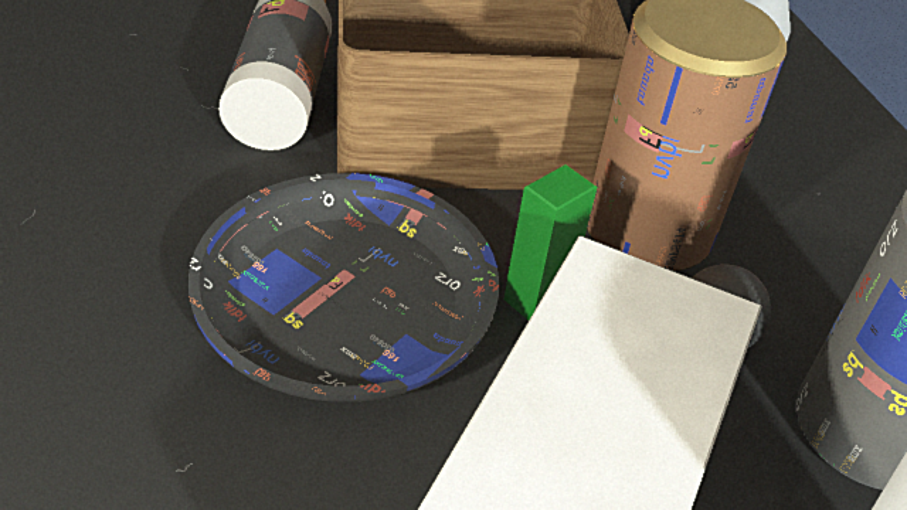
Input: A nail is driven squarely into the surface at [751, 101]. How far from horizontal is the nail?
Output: ~1 deg.
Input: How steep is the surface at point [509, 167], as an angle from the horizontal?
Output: ~90 deg.
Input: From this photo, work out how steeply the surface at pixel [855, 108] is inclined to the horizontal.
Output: ~0 deg.
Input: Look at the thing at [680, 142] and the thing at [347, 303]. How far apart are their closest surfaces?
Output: ~0.06 metres.
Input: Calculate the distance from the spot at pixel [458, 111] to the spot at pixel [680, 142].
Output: ~0.11 metres.
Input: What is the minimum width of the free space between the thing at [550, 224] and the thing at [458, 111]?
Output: ~0.06 metres.
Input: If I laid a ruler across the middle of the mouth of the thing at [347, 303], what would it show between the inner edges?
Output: ~0.13 metres.
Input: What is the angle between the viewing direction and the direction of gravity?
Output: ~46 deg.
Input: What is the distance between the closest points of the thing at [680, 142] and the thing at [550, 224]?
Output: ~0.03 metres.
